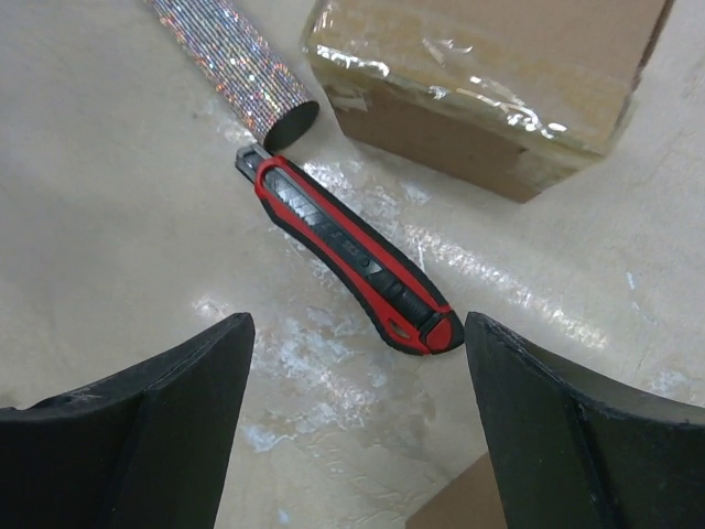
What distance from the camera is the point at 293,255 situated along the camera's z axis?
25.3 cm

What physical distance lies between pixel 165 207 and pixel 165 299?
2.17 inches

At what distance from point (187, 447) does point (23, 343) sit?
0.798 feet

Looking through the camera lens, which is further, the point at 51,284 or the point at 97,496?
the point at 51,284

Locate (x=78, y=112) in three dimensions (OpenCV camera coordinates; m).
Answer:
(-0.177, -0.099, 0.268)

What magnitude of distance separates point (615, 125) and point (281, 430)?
22.0 cm

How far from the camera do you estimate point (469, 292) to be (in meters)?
0.24

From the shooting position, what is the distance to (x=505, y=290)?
9.48 inches

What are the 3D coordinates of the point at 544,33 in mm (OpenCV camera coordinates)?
(61, -79, 142)

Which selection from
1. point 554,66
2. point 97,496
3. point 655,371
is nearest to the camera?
point 97,496

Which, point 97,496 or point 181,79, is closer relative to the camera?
point 97,496

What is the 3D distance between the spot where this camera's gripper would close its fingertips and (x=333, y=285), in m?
0.10

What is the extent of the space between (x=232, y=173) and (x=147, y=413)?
20.2cm

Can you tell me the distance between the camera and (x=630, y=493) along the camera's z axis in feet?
0.20

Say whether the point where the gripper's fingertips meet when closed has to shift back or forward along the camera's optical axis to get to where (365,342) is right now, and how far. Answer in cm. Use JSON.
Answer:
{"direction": "forward", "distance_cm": 9.8}

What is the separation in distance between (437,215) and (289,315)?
0.10 meters

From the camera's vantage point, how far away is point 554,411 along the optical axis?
0.08 m

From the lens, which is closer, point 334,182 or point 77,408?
point 77,408

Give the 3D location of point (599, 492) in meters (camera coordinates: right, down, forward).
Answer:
(0.037, 0.034, 0.066)

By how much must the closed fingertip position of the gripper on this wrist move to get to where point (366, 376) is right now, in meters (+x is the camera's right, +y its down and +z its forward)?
(0.004, 0.042, 0.097)

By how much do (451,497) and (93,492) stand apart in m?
0.22

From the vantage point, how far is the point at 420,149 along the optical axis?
0.717 ft

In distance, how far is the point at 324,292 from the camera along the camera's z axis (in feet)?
0.82

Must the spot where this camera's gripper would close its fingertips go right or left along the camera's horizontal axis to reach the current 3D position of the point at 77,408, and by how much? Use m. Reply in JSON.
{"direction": "left", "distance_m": 0.043}

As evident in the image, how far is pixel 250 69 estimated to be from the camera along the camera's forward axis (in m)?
0.22

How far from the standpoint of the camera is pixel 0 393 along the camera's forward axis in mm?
267

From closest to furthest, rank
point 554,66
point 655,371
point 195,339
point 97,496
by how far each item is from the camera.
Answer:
point 97,496 → point 195,339 → point 554,66 → point 655,371
